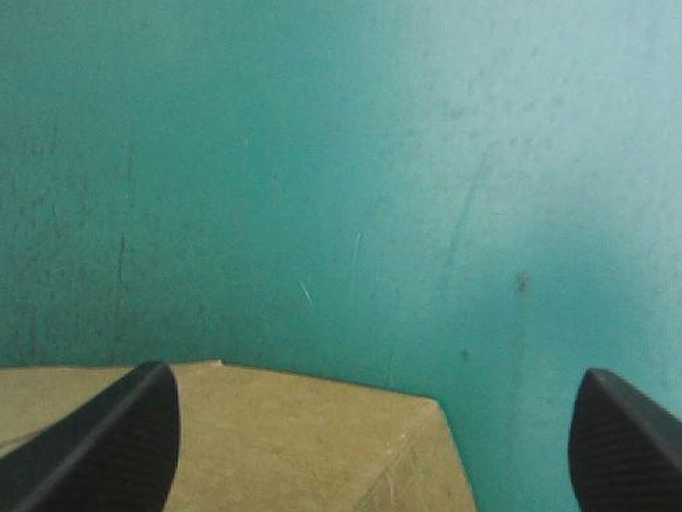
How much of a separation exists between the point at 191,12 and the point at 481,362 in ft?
0.687

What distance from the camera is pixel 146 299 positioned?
12.63 inches

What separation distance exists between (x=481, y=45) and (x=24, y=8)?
0.789ft

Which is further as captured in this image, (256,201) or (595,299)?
(256,201)

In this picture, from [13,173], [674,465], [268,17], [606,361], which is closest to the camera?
[674,465]

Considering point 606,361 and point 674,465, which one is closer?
point 674,465

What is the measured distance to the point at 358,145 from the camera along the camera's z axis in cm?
27.9

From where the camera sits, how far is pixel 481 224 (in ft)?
0.856

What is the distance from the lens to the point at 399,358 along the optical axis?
0.275 m

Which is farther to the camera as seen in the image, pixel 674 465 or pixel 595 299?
pixel 595 299

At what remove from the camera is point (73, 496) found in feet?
0.281

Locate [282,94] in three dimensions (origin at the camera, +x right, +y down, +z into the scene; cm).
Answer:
(-2.6, -7.3, 29.2)

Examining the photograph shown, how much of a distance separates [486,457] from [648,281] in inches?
3.73

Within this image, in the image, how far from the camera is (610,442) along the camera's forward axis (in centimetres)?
10.3

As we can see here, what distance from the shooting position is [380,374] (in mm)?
278

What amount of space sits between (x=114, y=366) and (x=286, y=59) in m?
0.172

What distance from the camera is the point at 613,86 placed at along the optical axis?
243mm

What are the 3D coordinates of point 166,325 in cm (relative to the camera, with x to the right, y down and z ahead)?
(-8.4, 3.4, 31.7)

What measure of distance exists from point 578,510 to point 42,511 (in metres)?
0.225

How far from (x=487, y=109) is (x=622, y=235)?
0.238 feet

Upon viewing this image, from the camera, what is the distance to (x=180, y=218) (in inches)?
12.31

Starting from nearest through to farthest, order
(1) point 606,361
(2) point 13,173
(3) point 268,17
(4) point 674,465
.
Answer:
(4) point 674,465 < (1) point 606,361 < (3) point 268,17 < (2) point 13,173

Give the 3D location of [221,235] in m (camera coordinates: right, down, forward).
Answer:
(-0.056, -0.010, 0.305)
